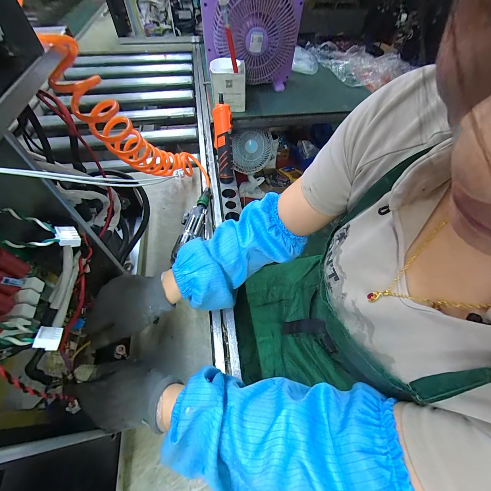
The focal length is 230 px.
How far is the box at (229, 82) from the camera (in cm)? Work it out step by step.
Endpoints: (230, 57), (232, 112)
Actual span ≈ 17.7 cm
Span in the image = sqrt((232 - 230)^2 + (112 - 57)^2) = 55 px
Depth = focal length * actual span / span in the image = 230 * 17.7 / 55 = 74.0 cm
